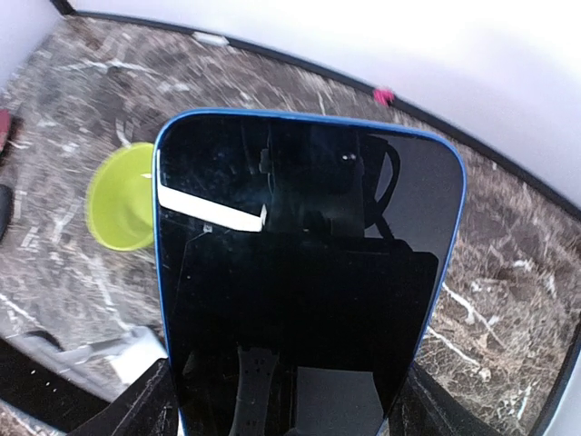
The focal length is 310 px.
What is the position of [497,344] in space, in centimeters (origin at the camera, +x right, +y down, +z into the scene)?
(22.1, 12.9, 24.9)

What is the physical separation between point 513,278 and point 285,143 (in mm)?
329

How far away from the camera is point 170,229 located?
0.07 m

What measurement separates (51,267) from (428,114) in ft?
1.71

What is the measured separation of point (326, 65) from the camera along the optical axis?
1.226 feet

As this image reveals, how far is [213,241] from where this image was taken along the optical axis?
0.217 feet

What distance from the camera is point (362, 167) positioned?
61 mm

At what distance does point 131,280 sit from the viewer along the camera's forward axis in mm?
313

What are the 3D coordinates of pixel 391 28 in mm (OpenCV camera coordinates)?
(114, -197, 269)

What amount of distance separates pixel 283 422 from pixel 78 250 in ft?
1.18

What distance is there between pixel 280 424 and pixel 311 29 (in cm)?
38.5

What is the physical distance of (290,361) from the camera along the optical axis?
7.3cm

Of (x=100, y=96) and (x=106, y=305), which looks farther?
(x=100, y=96)

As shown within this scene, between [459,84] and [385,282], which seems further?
[459,84]

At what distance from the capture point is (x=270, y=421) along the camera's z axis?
79mm

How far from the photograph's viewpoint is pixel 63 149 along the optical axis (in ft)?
1.26

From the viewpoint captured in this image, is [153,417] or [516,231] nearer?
[153,417]

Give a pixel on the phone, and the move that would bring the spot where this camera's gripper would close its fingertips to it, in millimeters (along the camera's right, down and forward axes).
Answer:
[304, 272], offset (5, -40, -27)
